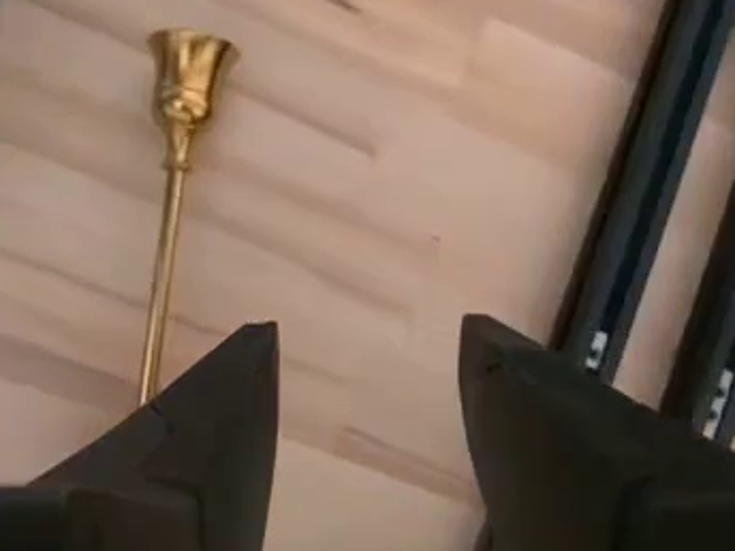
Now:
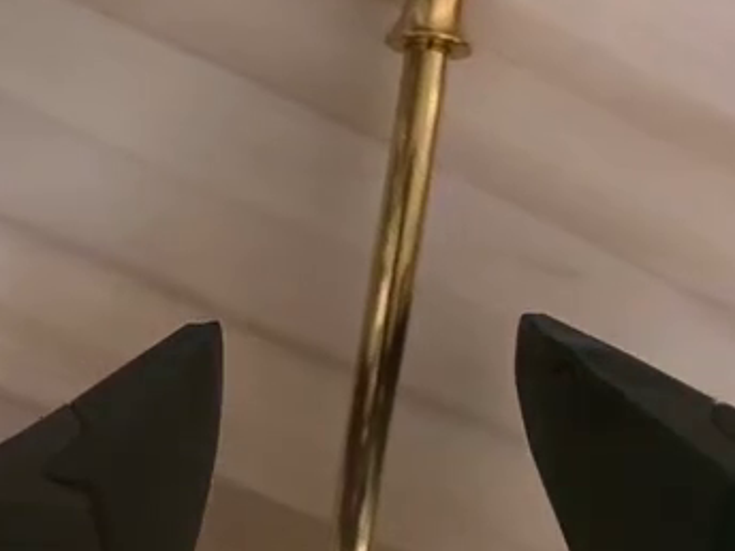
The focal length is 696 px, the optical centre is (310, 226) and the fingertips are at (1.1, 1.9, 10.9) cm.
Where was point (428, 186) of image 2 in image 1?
[177, 231]
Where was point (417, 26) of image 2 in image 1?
[172, 162]
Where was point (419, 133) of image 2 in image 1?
[173, 206]
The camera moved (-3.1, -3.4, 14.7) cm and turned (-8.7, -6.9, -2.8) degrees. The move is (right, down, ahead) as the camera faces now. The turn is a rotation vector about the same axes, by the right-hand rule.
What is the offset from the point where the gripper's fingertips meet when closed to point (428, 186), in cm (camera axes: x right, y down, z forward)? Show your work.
Match in image 1: (177, 231)
Lens distortion: small
Without the rotation = (177, 231) rotated by (8.7, 6.9, 2.8) degrees = (264, 121)
Parallax in x = 264 − 428 = -164 px
Pixels from centre = 264 − 310 = -46 px
Depth = (focal length × move right − pixels from centre × move ahead) / parallax = (696 × (-3.1) − (-46) × 14.7) / (-164) = (-2157.6 − (-676.2)) / (-164) = -1481.4 / (-164) = 9.0 cm
Right of the camera = (x − centre x) × depth / focal length = (428 − 310) × 9.0 / 696 = 1.5 cm
Down from the camera = (y − centre y) × depth / focal length = (186 − 226) × 9.0 / 696 = -0.5 cm
Offset = (right, down, depth) − fingertips = (1.5, -0.5, 9.0) − (1.1, 1.9, 10.9) = (0.4, -2.4, -1.9) cm
Between the fingers? no
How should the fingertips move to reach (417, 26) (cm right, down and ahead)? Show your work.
Match in image 1: (172, 162)
Lens distortion: small
Without the rotation = (172, 162) rotated by (8.7, 6.9, 2.8) degrees = (261, 50)
Parallax in x = 261 − 417 = -156 px
Pixels from centre = 261 − 310 = -49 px
Depth = (focal length × move right − pixels from centre × move ahead) / parallax = (696 × (-3.1) − (-49) × 14.7) / (-156) = (-2157.6 − (-720.3)) / (-156) = -1437.3 / (-156) = 9.2 cm
Right of the camera = (x − centre x) × depth / focal length = (417 − 310) × 9.2 / 696 = 1.4 cm
Down from the camera = (y − centre y) × depth / focal length = (26 − 226) × 9.2 / 696 = -2.6 cm
Offset = (right, down, depth) − fingertips = (1.4, -2.6, 9.2) − (1.1, 1.9, 10.9) = (0.3, -4.5, -1.7) cm
Between the fingers? no
